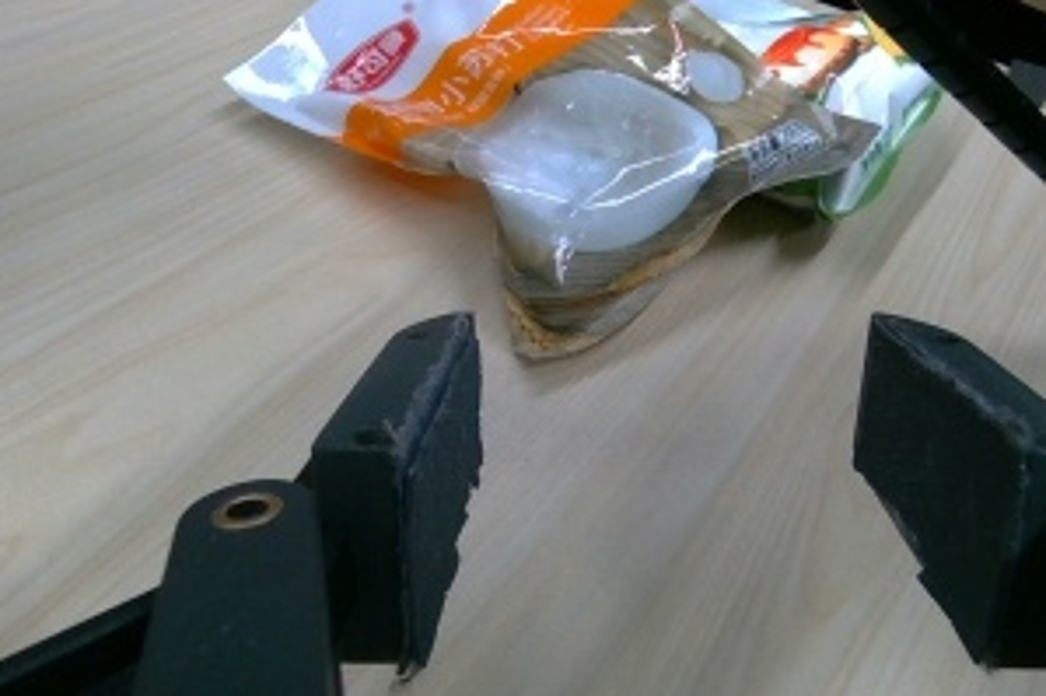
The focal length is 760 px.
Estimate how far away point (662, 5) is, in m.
0.300
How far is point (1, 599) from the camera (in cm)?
17.3
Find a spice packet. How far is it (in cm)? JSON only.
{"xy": [498, 61], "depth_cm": 29.3}
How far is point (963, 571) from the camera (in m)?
0.082
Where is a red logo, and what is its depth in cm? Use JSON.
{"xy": [376, 57], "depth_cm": 30.9}
